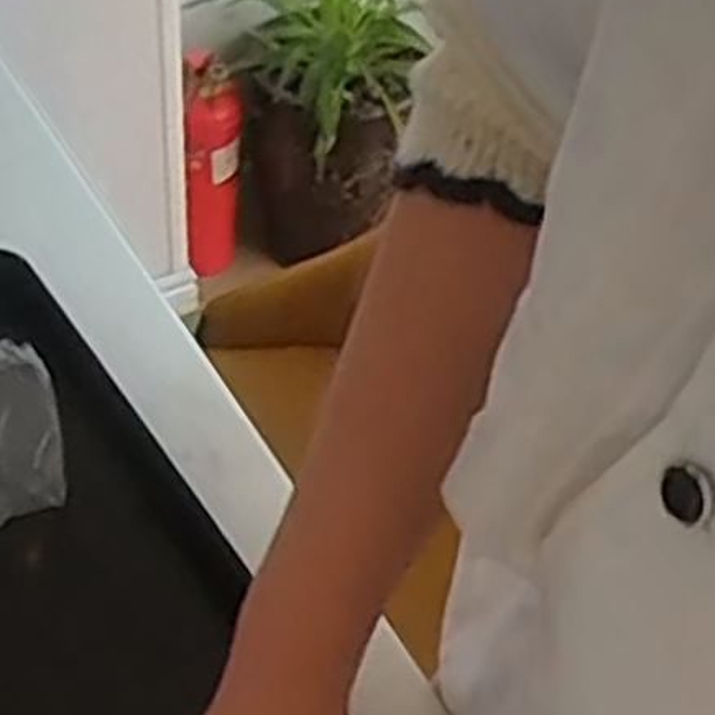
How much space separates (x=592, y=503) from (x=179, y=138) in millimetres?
1429

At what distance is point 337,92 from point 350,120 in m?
0.040

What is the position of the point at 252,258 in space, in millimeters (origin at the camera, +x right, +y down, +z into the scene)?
(-164, -150, 1869)

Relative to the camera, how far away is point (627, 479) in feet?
0.915

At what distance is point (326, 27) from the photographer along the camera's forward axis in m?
1.652

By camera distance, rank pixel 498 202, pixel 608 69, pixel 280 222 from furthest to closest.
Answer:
pixel 280 222 → pixel 498 202 → pixel 608 69

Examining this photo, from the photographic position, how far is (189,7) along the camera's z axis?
1.645 m

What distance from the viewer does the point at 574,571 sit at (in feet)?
0.994

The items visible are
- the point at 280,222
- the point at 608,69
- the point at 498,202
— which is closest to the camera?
the point at 608,69

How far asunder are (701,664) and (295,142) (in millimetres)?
1551

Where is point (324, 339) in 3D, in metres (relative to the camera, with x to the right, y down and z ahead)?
(-0.032, -0.016, 1.114)

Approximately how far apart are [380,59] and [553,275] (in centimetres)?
144.2

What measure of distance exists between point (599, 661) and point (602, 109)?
14.1cm

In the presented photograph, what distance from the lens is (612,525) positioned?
0.286 m

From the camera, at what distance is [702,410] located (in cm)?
25.7

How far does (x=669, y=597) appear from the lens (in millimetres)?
275

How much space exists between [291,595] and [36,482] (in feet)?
0.799

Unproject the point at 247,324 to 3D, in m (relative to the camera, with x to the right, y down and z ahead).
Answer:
(-0.097, -0.028, 1.052)

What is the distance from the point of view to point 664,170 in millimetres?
229

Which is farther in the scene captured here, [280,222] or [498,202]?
[280,222]

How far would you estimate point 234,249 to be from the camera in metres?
1.857
